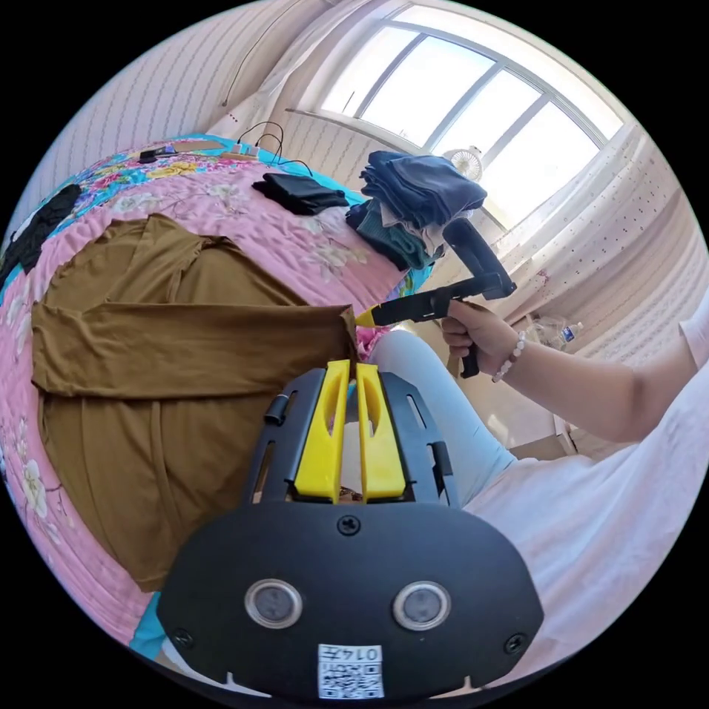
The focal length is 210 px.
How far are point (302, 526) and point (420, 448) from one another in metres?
0.049

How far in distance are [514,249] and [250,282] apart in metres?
1.462

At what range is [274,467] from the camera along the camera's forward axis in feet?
0.206

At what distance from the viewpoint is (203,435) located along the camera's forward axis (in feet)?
0.629

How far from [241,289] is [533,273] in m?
1.522

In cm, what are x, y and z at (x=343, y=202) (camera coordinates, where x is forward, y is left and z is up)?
(67.6, 4.2, 57.6)

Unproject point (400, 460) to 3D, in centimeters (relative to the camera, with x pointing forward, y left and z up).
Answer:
(6.9, -1.7, -3.8)

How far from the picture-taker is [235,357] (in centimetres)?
25.4

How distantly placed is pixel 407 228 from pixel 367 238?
137 mm

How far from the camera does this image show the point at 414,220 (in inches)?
18.84

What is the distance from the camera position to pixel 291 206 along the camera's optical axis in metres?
0.532

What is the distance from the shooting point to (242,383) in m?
0.244

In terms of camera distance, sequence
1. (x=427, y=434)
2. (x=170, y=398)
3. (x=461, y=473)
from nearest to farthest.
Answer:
1. (x=427, y=434)
2. (x=170, y=398)
3. (x=461, y=473)

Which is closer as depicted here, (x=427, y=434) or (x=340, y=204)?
(x=427, y=434)

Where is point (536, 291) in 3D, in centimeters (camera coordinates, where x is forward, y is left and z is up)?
(102.1, -119.0, 42.8)

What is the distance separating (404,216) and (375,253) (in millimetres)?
143

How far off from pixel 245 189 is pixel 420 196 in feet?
1.752

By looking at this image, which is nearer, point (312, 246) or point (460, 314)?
point (460, 314)

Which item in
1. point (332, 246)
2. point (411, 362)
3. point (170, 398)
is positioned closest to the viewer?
point (170, 398)

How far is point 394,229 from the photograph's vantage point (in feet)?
1.733

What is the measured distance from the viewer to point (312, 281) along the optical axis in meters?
0.392

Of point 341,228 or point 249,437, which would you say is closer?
point 249,437

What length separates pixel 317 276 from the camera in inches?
16.17
